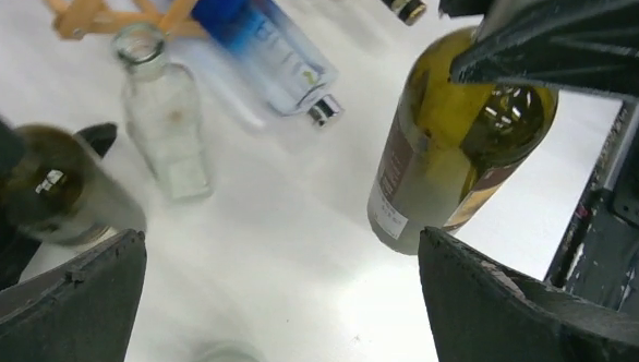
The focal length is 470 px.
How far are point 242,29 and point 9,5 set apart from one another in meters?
0.307

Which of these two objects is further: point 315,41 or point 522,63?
point 315,41

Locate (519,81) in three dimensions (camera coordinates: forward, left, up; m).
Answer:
(0.194, -0.080, 0.040)

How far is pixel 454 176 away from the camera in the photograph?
0.261 metres

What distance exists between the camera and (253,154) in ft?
1.705

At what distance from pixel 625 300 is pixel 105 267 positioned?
57.9cm

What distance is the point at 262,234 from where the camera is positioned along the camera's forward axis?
1.626ft

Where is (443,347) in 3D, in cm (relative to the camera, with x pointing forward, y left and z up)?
(12.9, -3.3, -4.4)

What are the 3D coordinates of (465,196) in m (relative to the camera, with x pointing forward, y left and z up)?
(0.273, -0.082, -0.009)

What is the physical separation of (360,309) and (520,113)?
0.318 m

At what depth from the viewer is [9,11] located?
526 millimetres

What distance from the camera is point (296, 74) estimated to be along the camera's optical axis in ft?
1.468

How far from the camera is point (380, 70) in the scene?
0.574 m

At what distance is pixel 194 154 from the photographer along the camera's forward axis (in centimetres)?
39.7

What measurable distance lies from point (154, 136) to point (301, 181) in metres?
0.218

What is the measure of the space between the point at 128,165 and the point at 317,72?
22.7cm

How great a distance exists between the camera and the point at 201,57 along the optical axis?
1.785ft

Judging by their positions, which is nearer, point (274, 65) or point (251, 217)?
point (274, 65)

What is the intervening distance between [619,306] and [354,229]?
298 millimetres

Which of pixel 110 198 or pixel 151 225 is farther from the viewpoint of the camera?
pixel 151 225

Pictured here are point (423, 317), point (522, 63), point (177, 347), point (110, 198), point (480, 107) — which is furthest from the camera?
point (423, 317)

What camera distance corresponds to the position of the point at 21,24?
524 millimetres

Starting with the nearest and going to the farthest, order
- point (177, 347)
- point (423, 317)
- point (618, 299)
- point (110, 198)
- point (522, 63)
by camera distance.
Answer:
point (522, 63)
point (110, 198)
point (177, 347)
point (423, 317)
point (618, 299)
